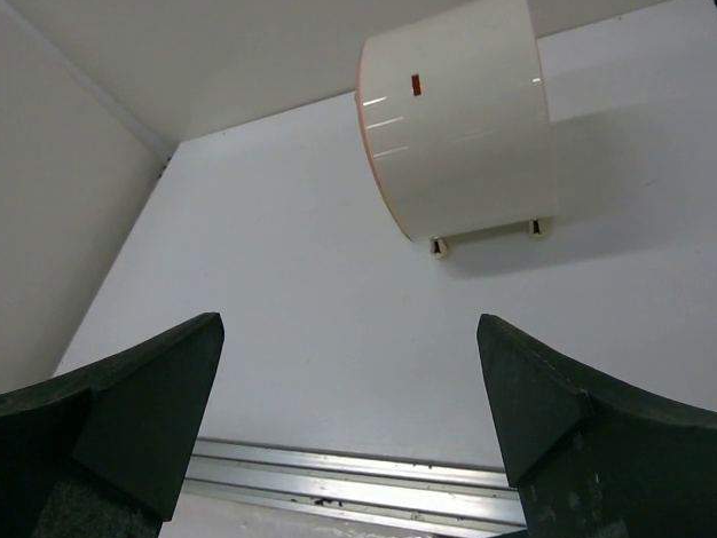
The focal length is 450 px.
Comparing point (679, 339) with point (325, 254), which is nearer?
point (679, 339)

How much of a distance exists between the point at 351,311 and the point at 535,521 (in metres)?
0.516

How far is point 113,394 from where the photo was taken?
0.291ft

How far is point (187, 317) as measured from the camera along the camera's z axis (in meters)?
0.756

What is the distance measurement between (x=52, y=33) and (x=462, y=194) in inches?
38.45

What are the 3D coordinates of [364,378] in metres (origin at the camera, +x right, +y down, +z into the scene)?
(0.008, 0.133, 0.548)

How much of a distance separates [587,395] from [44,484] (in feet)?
0.300

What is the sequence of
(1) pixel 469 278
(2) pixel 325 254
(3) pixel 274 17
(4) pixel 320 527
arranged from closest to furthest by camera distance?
(4) pixel 320 527, (1) pixel 469 278, (2) pixel 325 254, (3) pixel 274 17

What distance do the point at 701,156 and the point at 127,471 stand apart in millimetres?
639

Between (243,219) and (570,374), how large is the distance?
0.804 m

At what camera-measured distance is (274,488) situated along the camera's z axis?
1.713 ft

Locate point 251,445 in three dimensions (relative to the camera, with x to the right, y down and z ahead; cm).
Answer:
(-13.5, 22.3, 56.6)

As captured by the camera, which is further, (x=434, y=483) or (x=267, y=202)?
(x=267, y=202)

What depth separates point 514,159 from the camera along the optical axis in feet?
1.343

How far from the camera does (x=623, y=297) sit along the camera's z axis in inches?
18.33

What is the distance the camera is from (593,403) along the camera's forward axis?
3.04 inches

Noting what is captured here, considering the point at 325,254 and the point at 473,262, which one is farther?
the point at 325,254

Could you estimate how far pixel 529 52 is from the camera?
379mm

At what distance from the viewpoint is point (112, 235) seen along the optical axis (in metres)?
1.028

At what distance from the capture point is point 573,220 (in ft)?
1.775

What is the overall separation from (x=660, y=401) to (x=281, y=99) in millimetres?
1008

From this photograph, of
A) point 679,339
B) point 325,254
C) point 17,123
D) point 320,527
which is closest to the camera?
point 679,339

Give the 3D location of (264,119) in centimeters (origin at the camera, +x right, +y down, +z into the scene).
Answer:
(-21.6, -34.1, 102.5)
